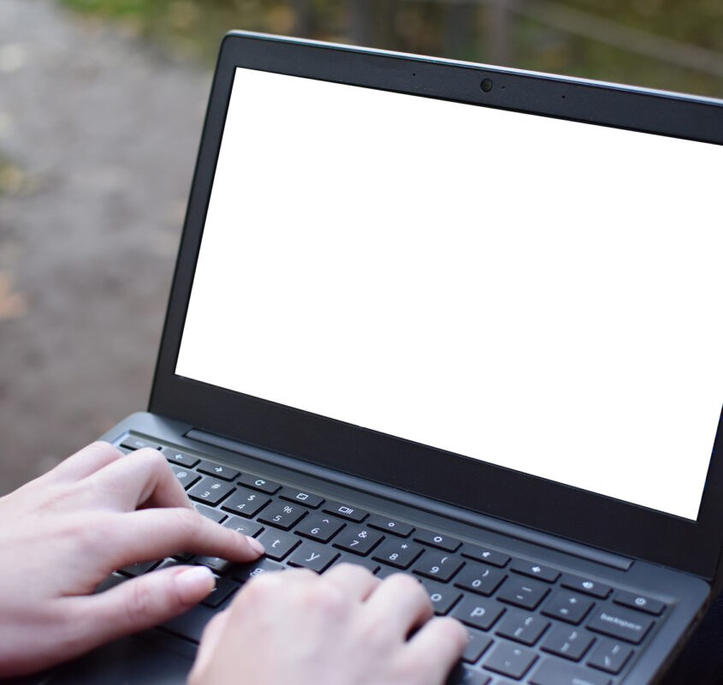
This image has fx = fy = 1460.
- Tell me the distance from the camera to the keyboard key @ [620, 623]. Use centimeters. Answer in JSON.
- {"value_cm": 54.0}
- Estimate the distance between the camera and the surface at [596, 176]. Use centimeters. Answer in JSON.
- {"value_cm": 59.3}
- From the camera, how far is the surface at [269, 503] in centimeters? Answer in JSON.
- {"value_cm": 61.9}
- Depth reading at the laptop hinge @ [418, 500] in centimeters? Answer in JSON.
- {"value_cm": 62.2}
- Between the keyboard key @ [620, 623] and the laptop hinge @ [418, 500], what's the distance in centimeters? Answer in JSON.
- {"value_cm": 11.4}
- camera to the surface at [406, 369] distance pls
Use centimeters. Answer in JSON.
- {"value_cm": 63.2}
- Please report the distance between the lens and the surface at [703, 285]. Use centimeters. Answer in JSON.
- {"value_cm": 57.3}
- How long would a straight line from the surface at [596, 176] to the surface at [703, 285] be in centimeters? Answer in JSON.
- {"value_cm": 6.3}
